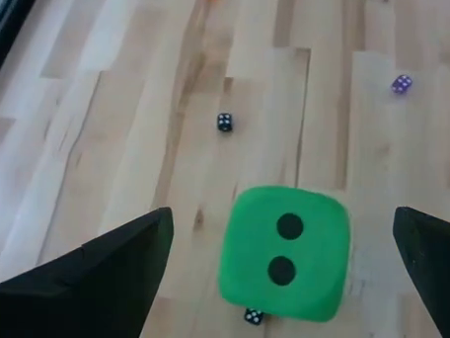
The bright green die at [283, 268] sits 191 mm from the camera.
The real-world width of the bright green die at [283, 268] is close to 75 mm.
